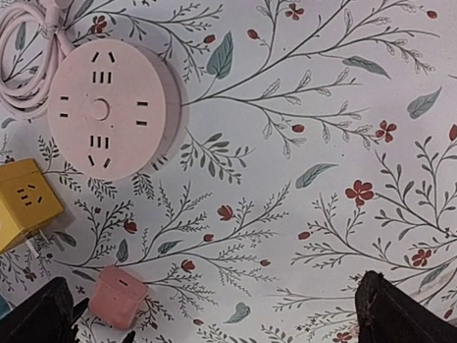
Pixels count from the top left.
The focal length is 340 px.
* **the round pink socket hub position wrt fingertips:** left 0.067 m, up 0.004 m, forward 0.145 m
